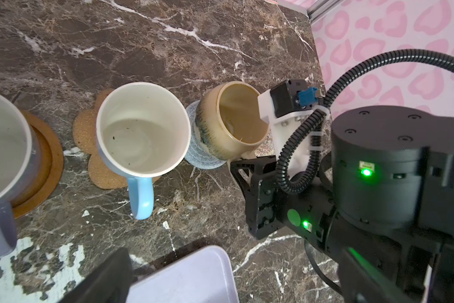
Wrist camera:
[INFO] gripper lateral delta to the light blue mug at (149, 135): 10.9 centimeters left.
[INFO] the grey-blue coaster at (197, 156) side relative to gripper (left/right): Left.
[INFO] end effector lateral offset to the tan paw-shaped coaster at (107, 180): 15.0 centimeters left.
